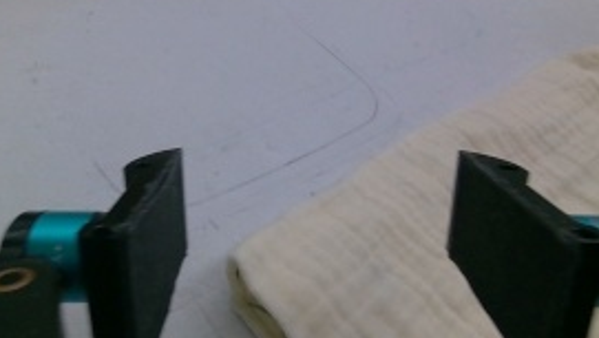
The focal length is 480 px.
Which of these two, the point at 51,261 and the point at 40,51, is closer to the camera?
the point at 51,261

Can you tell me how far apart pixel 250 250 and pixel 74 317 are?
0.06m

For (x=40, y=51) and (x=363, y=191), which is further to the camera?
(x=40, y=51)

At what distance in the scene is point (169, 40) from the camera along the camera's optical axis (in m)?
0.25

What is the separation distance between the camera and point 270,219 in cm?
18.6

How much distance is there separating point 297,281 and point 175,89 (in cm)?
11.8

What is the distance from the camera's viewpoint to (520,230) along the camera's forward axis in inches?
3.24

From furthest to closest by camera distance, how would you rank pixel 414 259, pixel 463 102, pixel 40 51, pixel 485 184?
pixel 463 102 > pixel 40 51 > pixel 414 259 > pixel 485 184

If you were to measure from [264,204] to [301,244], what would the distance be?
1.30 inches

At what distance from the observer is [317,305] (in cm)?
15.0

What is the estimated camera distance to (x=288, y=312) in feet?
0.47

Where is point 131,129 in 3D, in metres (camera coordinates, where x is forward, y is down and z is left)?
(0.202, -0.017, 0.072)

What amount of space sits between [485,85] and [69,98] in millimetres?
226

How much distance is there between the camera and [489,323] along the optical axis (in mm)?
176

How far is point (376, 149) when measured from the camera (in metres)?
0.23

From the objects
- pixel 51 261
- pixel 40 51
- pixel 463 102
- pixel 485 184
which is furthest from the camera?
pixel 463 102

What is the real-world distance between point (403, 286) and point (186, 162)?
0.10 m

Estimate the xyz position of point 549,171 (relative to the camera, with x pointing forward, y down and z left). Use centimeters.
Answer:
(23.5, 0.1, -11.9)

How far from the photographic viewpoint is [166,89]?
22.3cm

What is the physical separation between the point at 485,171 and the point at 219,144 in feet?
0.43

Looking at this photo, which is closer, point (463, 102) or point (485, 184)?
point (485, 184)

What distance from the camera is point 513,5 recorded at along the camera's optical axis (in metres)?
0.38

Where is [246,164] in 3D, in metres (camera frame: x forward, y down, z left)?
(0.203, -0.002, 0.023)
